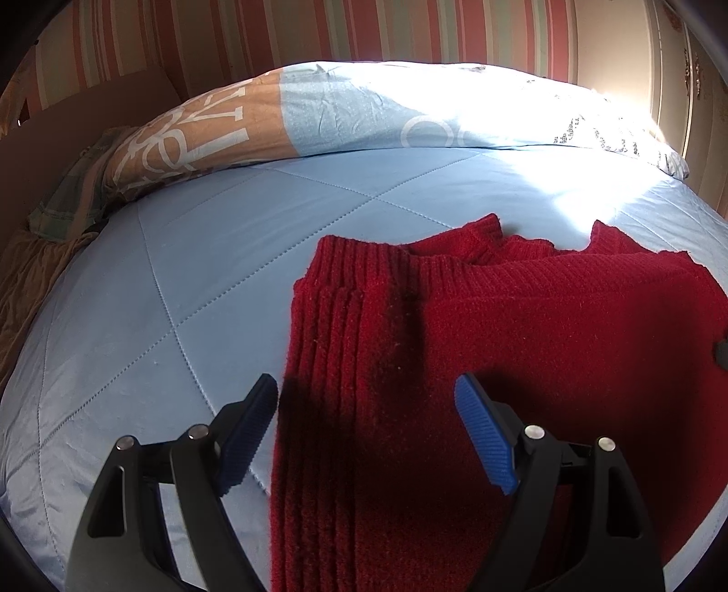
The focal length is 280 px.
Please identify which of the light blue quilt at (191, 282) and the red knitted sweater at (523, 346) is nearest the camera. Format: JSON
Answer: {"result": "red knitted sweater"}
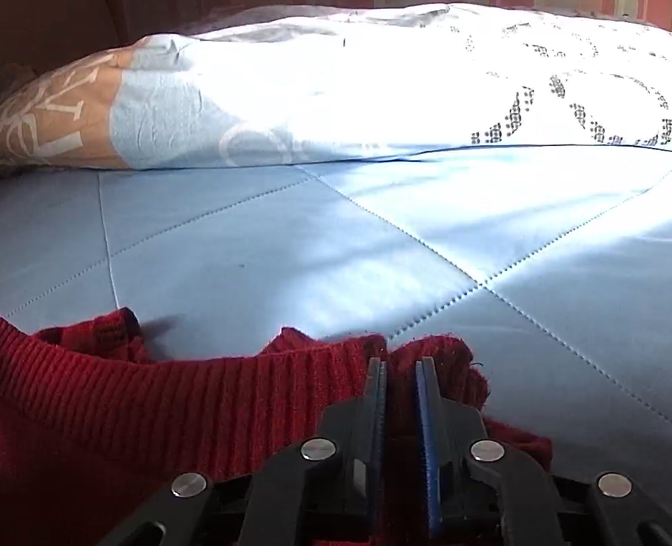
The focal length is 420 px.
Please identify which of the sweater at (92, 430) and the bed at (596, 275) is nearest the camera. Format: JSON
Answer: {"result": "sweater"}
